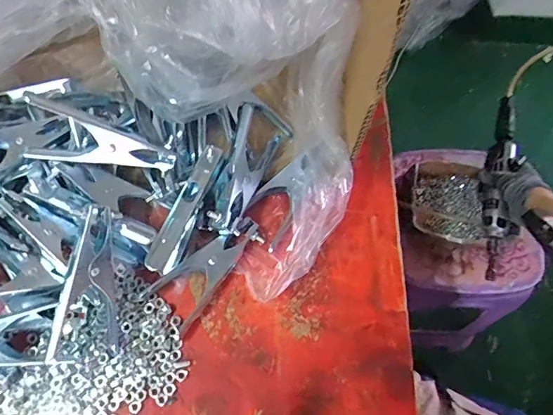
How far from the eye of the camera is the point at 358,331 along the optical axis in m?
0.431

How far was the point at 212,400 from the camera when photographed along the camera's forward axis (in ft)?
1.294

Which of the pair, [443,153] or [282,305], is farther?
[443,153]

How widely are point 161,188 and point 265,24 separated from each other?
188 millimetres

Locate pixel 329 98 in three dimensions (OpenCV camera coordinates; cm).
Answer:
(5.2, -10.8, 42.4)

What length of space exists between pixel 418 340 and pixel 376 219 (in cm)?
79.0

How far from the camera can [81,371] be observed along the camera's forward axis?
392mm

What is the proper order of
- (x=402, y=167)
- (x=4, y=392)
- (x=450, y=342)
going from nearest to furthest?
(x=4, y=392), (x=402, y=167), (x=450, y=342)

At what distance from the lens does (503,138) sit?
0.750 meters

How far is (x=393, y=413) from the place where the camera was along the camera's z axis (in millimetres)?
397

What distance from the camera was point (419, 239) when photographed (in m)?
0.815

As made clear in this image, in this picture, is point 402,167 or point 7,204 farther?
point 402,167

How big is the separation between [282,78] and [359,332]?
29.6 centimetres

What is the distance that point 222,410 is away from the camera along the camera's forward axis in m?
0.392

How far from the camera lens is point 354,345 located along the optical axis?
42.8 cm

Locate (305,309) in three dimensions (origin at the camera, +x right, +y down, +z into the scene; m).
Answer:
(0.029, 0.103, 0.433)

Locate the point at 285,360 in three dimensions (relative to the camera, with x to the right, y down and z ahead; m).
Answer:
(0.009, 0.147, 0.412)

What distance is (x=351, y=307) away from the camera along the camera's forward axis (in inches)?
17.10

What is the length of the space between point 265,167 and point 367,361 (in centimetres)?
22.9

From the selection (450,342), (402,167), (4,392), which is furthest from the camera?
(450,342)

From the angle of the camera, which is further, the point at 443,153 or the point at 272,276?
the point at 443,153

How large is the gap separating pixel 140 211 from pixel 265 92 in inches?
8.09

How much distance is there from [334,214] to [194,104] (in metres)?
0.175
